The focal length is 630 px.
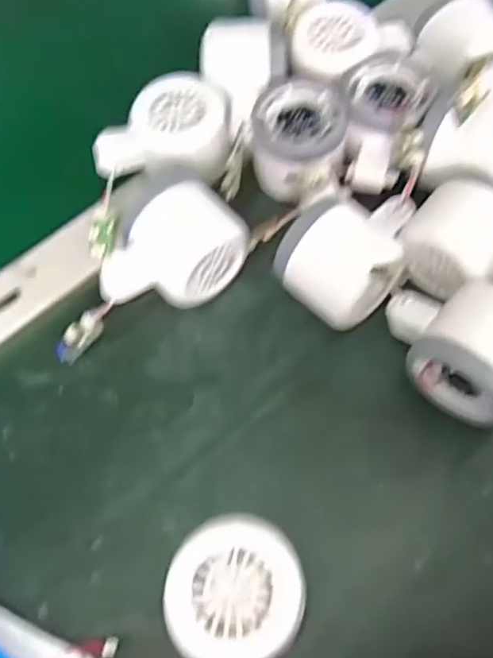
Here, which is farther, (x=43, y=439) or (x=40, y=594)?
(x=43, y=439)

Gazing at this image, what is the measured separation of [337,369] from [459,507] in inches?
3.84

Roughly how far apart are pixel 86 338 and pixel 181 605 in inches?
6.46

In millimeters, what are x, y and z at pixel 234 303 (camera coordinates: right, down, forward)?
(-7, -15, 384)

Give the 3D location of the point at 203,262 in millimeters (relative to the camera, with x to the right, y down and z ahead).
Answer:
(-24, -38, 360)

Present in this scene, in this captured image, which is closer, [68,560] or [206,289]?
[68,560]

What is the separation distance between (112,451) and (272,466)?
0.09 m

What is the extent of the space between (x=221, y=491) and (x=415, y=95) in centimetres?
26.1

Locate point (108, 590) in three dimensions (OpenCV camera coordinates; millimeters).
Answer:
(-69, 131, 325)

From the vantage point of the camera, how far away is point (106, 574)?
328 mm

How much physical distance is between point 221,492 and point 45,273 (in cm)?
18.1

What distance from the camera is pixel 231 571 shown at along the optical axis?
0.896 feet

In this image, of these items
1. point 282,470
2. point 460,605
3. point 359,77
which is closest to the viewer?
point 460,605

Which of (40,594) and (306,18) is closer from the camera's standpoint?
(40,594)

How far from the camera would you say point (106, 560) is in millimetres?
331

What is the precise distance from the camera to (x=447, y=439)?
335 mm

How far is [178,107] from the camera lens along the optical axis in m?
0.38

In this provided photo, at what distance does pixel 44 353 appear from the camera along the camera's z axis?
1.261ft

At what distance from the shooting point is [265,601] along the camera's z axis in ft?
0.88

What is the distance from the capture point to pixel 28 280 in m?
0.41

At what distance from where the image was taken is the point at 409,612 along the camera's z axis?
30.7 centimetres

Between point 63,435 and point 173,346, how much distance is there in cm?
7.9

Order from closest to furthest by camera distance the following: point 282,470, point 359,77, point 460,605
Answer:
point 460,605 < point 282,470 < point 359,77
